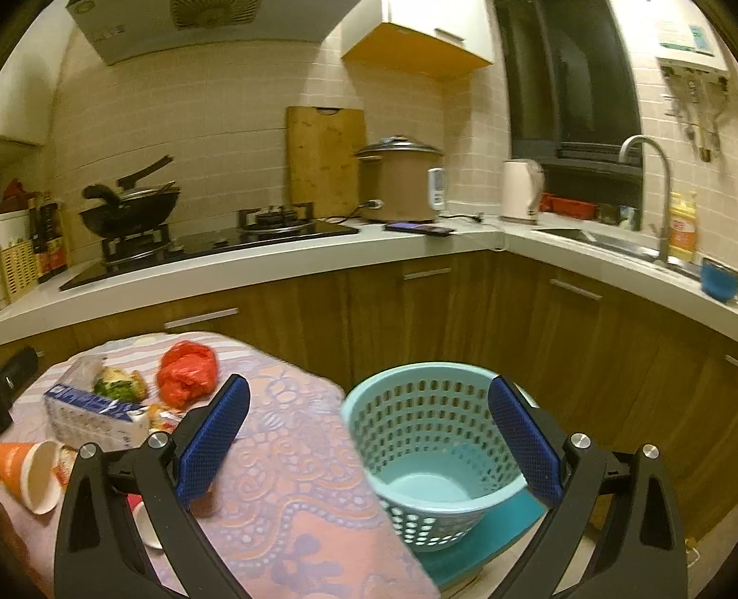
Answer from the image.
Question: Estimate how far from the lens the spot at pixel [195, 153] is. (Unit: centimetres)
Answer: 80.0 centimetres

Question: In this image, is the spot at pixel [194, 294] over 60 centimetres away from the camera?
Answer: no

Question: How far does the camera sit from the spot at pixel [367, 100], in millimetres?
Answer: 1010 millimetres

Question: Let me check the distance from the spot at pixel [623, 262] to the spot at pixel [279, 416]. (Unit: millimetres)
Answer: 691 millimetres

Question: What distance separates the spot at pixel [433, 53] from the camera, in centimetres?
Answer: 82.4 centimetres

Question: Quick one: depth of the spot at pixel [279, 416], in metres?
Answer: 0.281 metres

